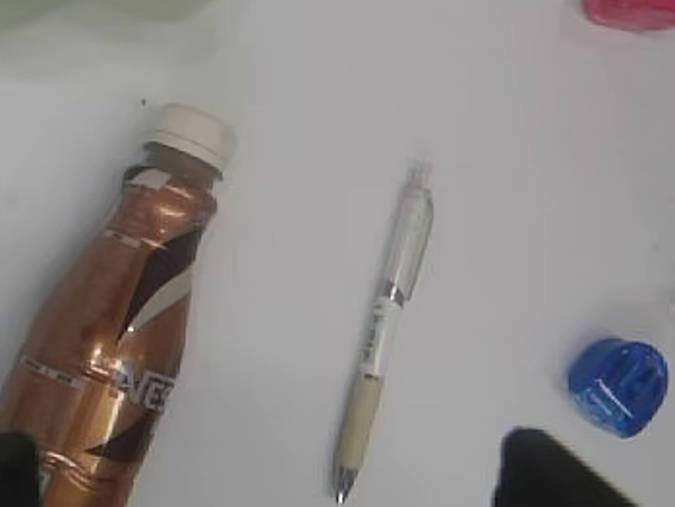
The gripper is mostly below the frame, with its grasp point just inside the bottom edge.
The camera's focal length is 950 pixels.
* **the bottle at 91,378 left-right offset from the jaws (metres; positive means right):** -0.058
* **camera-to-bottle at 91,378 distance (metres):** 0.327
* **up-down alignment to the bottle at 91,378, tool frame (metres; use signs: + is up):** -0.086
